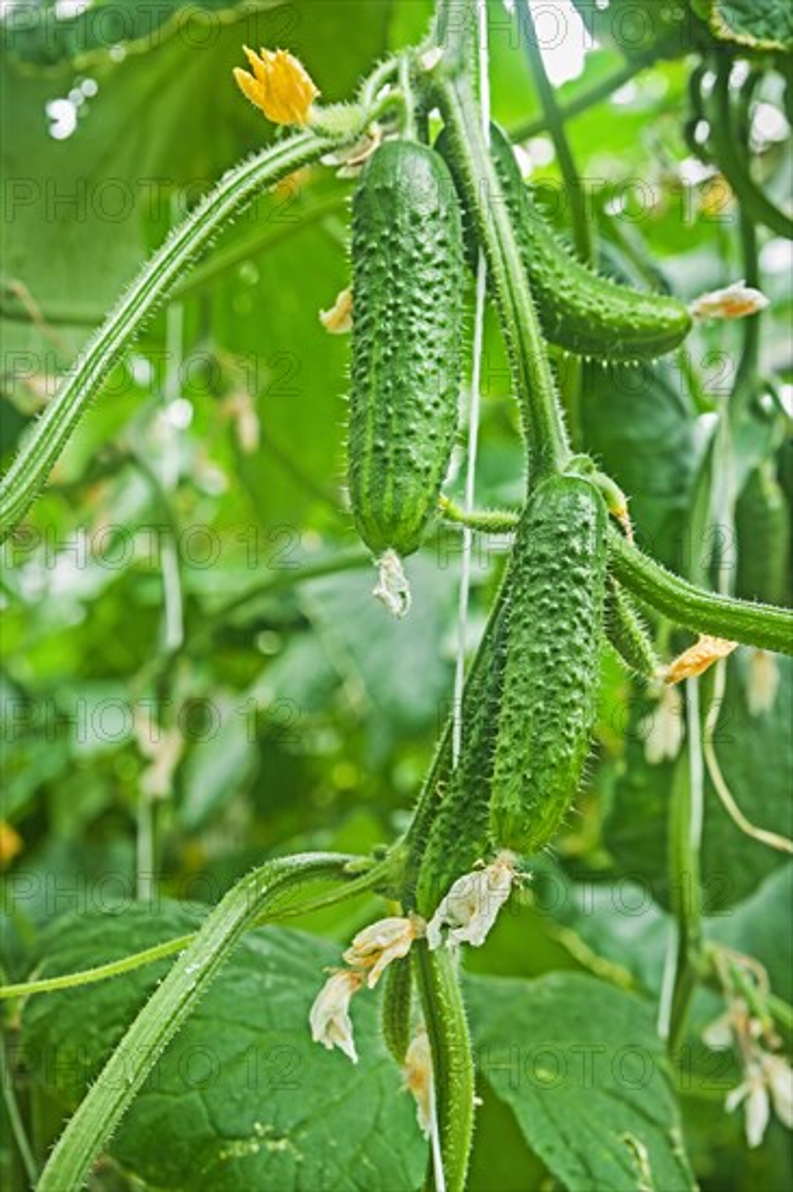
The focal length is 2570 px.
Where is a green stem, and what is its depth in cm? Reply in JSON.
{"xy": [508, 280], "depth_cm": 66.3}
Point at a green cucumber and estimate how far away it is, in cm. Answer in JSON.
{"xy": [401, 345], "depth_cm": 63.5}
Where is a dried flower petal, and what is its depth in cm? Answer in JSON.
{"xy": [473, 904], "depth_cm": 61.3}
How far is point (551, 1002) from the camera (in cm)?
88.8
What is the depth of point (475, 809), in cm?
63.4
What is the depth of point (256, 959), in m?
0.807
